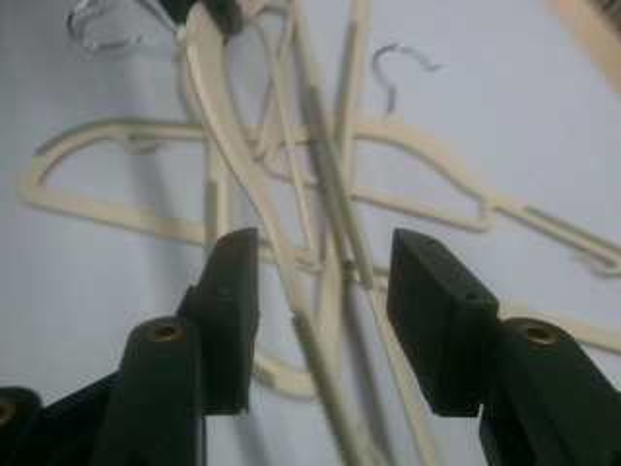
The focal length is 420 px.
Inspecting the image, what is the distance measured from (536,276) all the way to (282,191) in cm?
17.0

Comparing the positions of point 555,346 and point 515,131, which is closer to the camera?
point 555,346

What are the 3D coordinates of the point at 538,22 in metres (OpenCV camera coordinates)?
(0.210, -0.194, 0.399)

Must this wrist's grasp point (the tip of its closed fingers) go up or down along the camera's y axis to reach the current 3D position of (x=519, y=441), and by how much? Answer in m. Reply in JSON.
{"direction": "down", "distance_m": 0.025}

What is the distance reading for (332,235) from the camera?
25.5cm

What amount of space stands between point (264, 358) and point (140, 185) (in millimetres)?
124

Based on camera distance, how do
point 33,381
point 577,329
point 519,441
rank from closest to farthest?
1. point 519,441
2. point 33,381
3. point 577,329

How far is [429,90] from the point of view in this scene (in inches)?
12.99

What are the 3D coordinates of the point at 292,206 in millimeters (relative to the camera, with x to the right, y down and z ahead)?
(-12, -16, 260)

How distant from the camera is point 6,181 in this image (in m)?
0.229

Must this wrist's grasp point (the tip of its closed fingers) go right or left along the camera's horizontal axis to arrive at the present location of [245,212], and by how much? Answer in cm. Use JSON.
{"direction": "left", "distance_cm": 4.2}

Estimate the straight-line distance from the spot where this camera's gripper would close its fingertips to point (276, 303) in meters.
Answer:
0.125

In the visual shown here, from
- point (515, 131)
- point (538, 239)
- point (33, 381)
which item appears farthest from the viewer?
point (515, 131)

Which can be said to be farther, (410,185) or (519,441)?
(410,185)

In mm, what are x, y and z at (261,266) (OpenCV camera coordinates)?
(-28, 19, 238)

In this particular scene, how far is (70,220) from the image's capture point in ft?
0.745

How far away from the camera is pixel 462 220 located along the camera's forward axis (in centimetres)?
27.9

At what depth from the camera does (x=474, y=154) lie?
1.017ft

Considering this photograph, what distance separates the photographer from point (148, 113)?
268 mm

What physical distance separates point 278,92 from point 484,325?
0.256m

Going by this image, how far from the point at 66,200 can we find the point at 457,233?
0.774ft

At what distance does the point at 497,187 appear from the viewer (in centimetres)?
30.1

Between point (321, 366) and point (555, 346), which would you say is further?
point (321, 366)

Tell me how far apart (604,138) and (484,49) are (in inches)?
4.71

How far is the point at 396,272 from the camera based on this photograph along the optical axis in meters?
0.100

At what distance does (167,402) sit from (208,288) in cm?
2.6

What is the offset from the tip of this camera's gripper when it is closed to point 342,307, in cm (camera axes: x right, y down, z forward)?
(1.5, 3.5, 12.6)
